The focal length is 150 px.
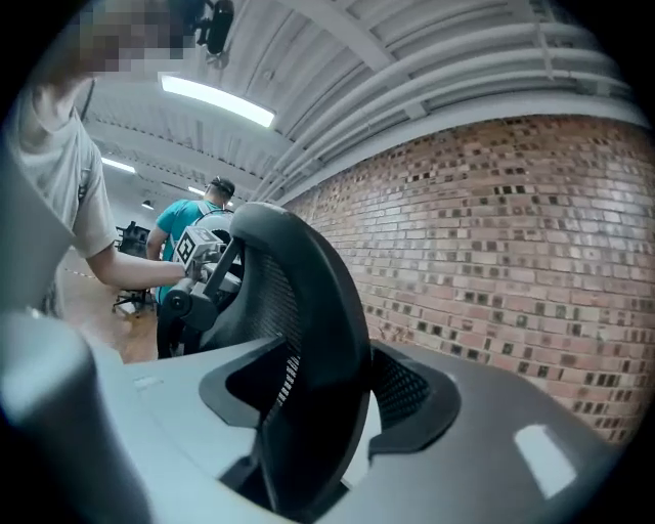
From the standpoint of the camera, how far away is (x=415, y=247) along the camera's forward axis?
2.656 feet

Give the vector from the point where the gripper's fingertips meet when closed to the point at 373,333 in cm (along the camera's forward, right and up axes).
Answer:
(75.9, 26.9, -38.2)

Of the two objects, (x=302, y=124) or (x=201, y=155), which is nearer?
(x=302, y=124)

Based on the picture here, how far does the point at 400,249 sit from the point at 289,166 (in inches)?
75.92

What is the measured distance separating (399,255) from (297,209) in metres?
1.763

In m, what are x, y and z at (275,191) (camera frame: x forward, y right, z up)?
(3.012, -1.133, 1.460)

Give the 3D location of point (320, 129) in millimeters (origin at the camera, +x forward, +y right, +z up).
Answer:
(1601, -109, 1656)

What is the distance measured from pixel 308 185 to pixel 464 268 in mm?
2122

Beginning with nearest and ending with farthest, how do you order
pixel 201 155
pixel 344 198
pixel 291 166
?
pixel 344 198 < pixel 291 166 < pixel 201 155

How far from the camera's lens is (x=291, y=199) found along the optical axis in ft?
8.347

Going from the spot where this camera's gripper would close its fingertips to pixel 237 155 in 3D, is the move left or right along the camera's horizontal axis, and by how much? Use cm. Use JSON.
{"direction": "left", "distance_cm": 168.4}

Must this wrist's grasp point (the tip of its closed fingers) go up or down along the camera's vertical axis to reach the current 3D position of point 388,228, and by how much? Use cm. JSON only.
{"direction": "up", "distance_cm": 26.7}

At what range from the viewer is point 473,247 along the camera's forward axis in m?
0.576

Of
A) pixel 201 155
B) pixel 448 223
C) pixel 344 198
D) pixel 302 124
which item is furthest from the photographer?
pixel 201 155

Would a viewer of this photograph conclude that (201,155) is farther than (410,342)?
Yes

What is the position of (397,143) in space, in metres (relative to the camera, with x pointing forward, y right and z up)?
(1.062, 0.575, 0.991)

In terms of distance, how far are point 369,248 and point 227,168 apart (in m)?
3.357

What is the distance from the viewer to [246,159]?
2.401 meters

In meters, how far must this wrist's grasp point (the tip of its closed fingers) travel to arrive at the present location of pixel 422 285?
0.797

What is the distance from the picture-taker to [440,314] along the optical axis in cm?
62.4

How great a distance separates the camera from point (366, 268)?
1.029 metres

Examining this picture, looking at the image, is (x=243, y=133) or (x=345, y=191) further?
(x=243, y=133)

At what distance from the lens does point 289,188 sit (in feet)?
9.114

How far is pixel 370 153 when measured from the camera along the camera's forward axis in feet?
4.199

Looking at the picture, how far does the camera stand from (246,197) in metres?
4.047

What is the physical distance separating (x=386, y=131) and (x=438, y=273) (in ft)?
4.611

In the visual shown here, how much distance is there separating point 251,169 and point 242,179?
0.309 meters
